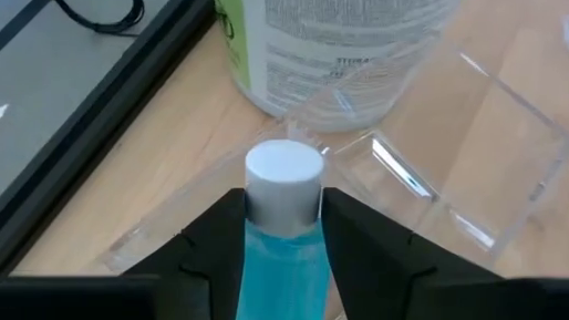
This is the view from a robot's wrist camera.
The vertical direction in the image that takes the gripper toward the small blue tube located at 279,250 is down.
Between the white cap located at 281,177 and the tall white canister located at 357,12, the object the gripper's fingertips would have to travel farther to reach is the tall white canister.
